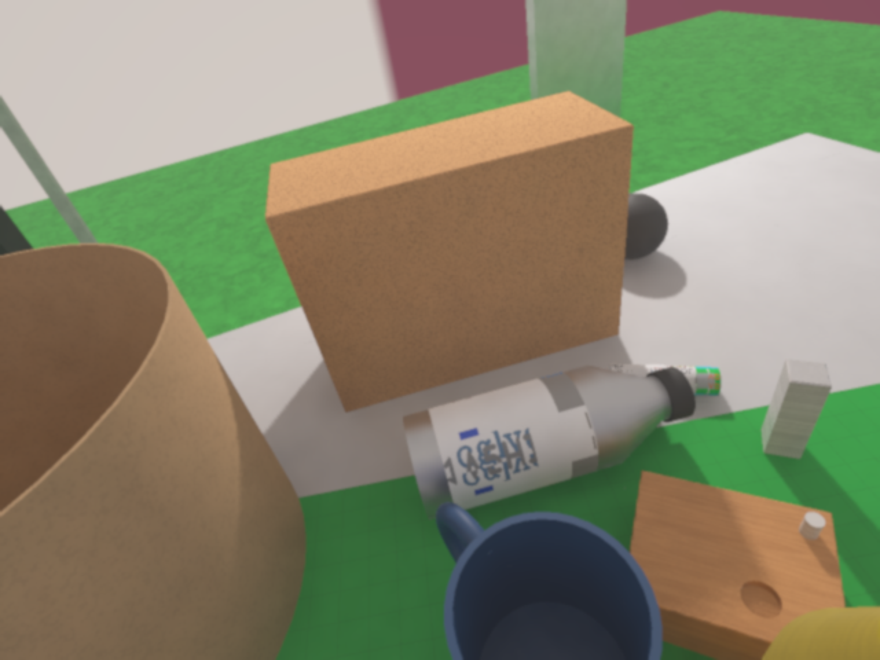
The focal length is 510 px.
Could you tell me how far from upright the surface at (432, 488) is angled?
~26°
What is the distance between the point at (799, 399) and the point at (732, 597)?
~109 mm
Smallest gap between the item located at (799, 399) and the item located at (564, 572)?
~136 mm
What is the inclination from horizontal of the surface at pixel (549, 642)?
~0°
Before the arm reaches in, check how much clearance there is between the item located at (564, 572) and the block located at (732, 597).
~4 mm
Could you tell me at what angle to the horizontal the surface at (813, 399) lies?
~90°
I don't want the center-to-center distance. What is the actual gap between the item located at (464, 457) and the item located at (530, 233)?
~57 mm
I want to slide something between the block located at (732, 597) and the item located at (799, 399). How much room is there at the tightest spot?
~52 mm
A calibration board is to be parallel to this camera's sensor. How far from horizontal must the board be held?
~52°
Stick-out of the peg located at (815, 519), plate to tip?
~10 mm
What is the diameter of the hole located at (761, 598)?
~15 mm
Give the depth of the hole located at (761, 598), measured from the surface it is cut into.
~4 mm
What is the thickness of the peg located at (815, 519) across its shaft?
~7 mm
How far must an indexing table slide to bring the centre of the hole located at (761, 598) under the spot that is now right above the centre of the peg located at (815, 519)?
~41 mm
